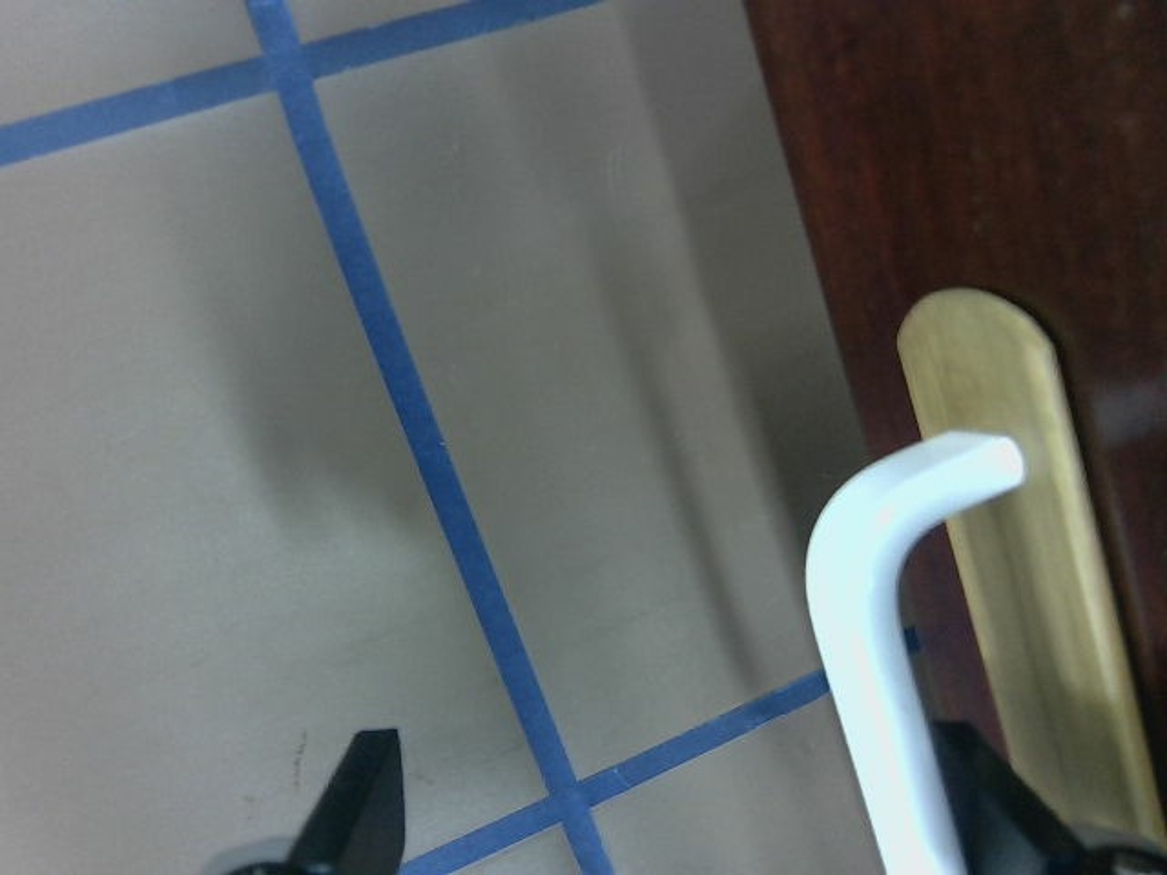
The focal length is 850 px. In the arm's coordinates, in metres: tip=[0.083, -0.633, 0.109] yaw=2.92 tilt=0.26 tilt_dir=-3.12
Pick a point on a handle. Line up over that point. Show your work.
Handle: pixel (930, 482)
Where the gripper would land: (543, 604)
Gap right in the image ≈ 0.036 m
Gap up in the image ≈ 0.051 m
Image right, in the arm's axes = (cos(yaw), sin(yaw)) = (cos(2.92), sin(2.92)) = (-0.976, 0.220)
Image up, in the arm's axes = (-sin(yaw), cos(yaw)) = (-0.220, -0.976)
Move = gap right × image right + gap up × image up = 0.036 × (-0.976, 0.220) + 0.051 × (-0.220, -0.976) = (-0.046, -0.042) m
Goal = tip + move = (0.083, -0.633) + (-0.046, -0.042) = (0.037, -0.675) m
Distance to move = √((-0.046)² + (-0.042)²) = 0.062 m
Lined up before moving (within 0.02 m)? 0.062 ≥ 0.02, so no
